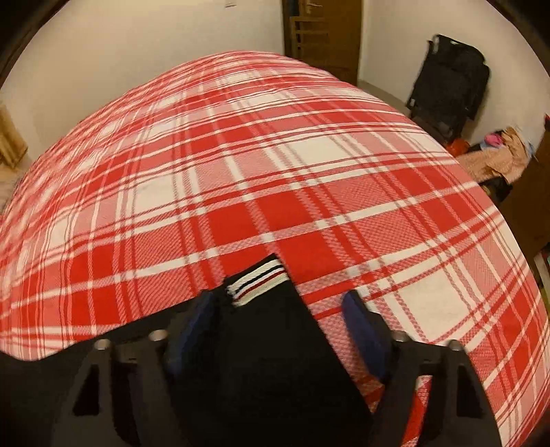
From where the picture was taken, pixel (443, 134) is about 41.5 in away.
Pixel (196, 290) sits 4.8 in from the camera.
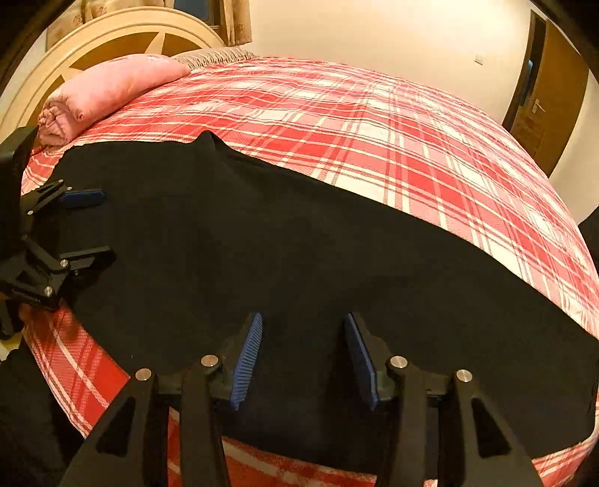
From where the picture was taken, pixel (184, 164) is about 7.6 in away.
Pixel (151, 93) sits 19.8 in from the camera.
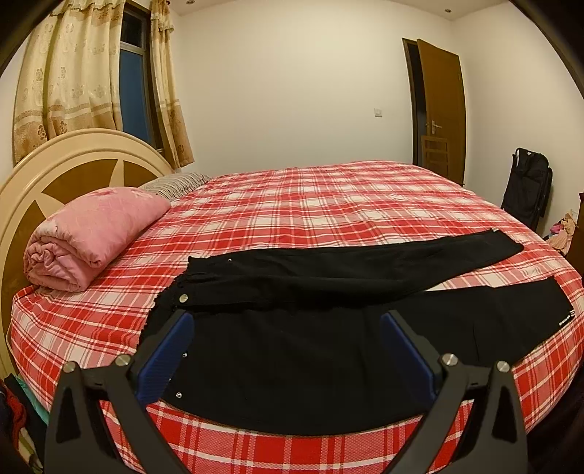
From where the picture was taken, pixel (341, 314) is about 11.9 in away.
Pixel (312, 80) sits 68.7 in from the camera.
